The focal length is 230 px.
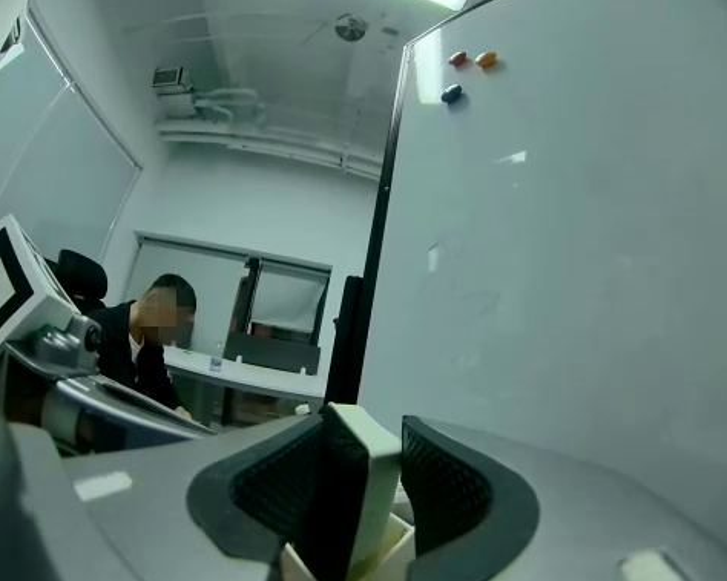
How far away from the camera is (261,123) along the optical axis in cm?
187.0

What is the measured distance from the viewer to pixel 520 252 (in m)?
0.14

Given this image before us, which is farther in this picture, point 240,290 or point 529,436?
point 240,290

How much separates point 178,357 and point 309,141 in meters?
2.11

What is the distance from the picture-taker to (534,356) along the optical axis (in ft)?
0.38

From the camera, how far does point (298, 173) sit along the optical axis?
224.6cm

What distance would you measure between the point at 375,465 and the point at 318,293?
227.8 centimetres

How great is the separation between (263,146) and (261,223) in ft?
2.47

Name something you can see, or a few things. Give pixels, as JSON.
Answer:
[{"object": "eraser", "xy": [353, 492]}]

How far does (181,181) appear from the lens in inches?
79.96

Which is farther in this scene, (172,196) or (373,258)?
(172,196)

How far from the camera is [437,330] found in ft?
0.56

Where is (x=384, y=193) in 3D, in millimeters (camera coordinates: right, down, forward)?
(25, -119, 275)

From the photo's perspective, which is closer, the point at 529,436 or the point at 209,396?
the point at 529,436

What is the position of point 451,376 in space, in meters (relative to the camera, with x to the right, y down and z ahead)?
(0.063, 0.060, 0.151)

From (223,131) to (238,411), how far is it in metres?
2.81

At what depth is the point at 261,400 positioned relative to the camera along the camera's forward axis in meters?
2.10

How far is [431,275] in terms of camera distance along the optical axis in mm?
191
